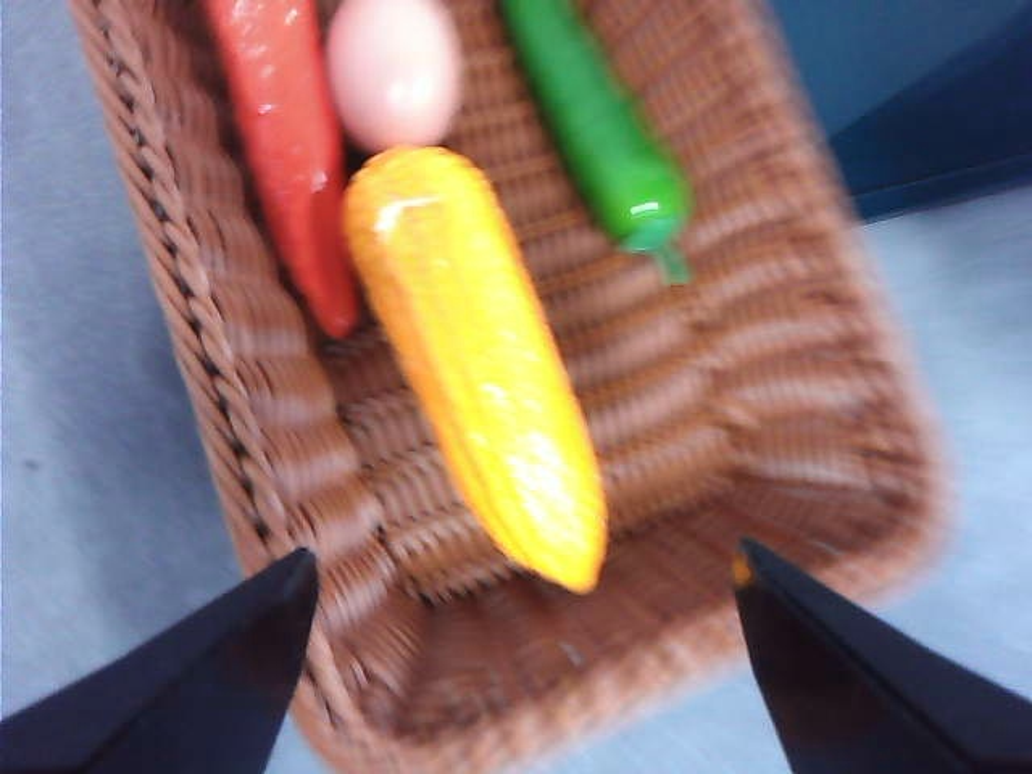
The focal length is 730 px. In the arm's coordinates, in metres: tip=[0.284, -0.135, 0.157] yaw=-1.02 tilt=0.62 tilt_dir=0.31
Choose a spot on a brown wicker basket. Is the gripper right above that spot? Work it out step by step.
Brown wicker basket: pixel (789, 403)
Going straight down, the gripper lands at: (470, 566)
Offset right in the image ≈ 0.107 m
Offset up in the image ≈ 0.053 m
Image right, in the arm's axes = (cos(yaw), sin(yaw)) = (cos(-1.02), sin(-1.02)) = (0.523, -0.852)
Image up, in the arm's axes = (-sin(yaw), cos(yaw)) = (0.852, 0.523)
Move = offset right * image right + offset up * image up = 0.107 * (0.523, -0.852) + 0.053 * (0.852, 0.523) = (0.101, -0.063) m
Target = tip + move = (0.284, -0.135) + (0.101, -0.063) = (0.385, -0.198) m
Length of the move = sqrt(0.101^2 + (-0.063)^2) = 0.119 m
Lined up (within 0.02 m)? 0.119 >= 0.02, so no
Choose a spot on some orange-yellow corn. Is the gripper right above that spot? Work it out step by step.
Orange-yellow corn: pixel (474, 363)
Going straight down, the gripper lands at: (470, 566)
Offset right in the image ≈ -0.003 m
Offset up in the image ≈ 0.057 m
Image right, in the arm's axes = (cos(yaw), sin(yaw)) = (cos(-1.02), sin(-1.02)) = (0.523, -0.852)
Image up, in the arm's axes = (-sin(yaw), cos(yaw)) = (0.852, 0.523)
Move = offset right * image right + offset up * image up = -0.003 * (0.523, -0.852) + 0.057 * (0.852, 0.523) = (0.047, 0.032) m
Target = tip + move = (0.284, -0.135) + (0.047, 0.032) = (0.331, -0.103) m
Length of the move = sqrt(0.047^2 + 0.032^2) = 0.057 m
Lined up (within 0.02 m)? 0.057 >= 0.02, so no
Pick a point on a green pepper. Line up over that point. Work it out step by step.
Green pepper: pixel (603, 136)
Going straight down, the gripper lands at: (470, 566)
Offset right in the image ≈ 0.041 m
Offset up in the image ≈ 0.141 m
Image right, in the arm's axes = (cos(yaw), sin(yaw)) = (cos(-1.02), sin(-1.02)) = (0.523, -0.852)
Image up, in the arm's axes = (-sin(yaw), cos(yaw)) = (0.852, 0.523)
Move = offset right * image right + offset up * image up = 0.041 * (0.523, -0.852) + 0.141 * (0.852, 0.523) = (0.142, 0.039) m
Target = tip + move = (0.284, -0.135) + (0.142, 0.039) = (0.426, -0.096) m
Length of the move = sqrt(0.142^2 + 0.039^2) = 0.147 m
Lined up before moving (within 0.02 m)? 0.147 >= 0.02, so no
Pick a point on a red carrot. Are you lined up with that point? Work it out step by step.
Red carrot: pixel (289, 147)
Going straight down, the gripper lands at: (470, 566)
Offset right in the image ≈ -0.060 m
Offset up in the image ≈ 0.125 m
Image right, in the arm's axes = (cos(yaw), sin(yaw)) = (cos(-1.02), sin(-1.02)) = (0.523, -0.852)
Image up, in the arm's axes = (-sin(yaw), cos(yaw)) = (0.852, 0.523)
Move = offset right * image right + offset up * image up = -0.060 * (0.523, -0.852) + 0.125 * (0.852, 0.523) = (0.075, 0.116) m
Target = tip + move = (0.284, -0.135) + (0.075, 0.116) = (0.359, -0.019) m
Length of the move = sqrt(0.075^2 + 0.116^2) = 0.138 m
Lined up (within 0.02 m)? 0.138 >= 0.02, so no
